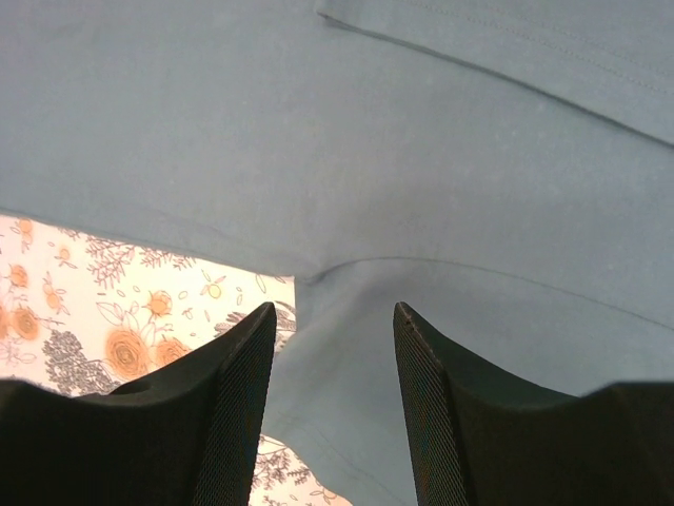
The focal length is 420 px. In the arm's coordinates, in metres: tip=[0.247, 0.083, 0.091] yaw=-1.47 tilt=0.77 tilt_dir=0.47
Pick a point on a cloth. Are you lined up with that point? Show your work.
Cloth: at (258, 137)
Spot straight below the gripper: (384, 271)
Error right in the image ≈ -0.074 m
Error up in the image ≈ 0.072 m
Image right, in the arm's axes = (cos(yaw), sin(yaw)) = (cos(-1.47), sin(-1.47)) = (0.101, -0.995)
Image up, in the arm's axes = (-sin(yaw), cos(yaw)) = (0.995, 0.101)
Move = error right · image right + error up · image up = -0.074 · (0.101, -0.995) + 0.072 · (0.995, 0.101) = (0.064, 0.081) m
Target = tip + move = (0.247, 0.083) + (0.064, 0.081) = (0.311, 0.164) m
Length of the move = √(0.064² + 0.081²) = 0.103 m
Lined up (within 0.02 m)? 0.103 ≥ 0.02, so no
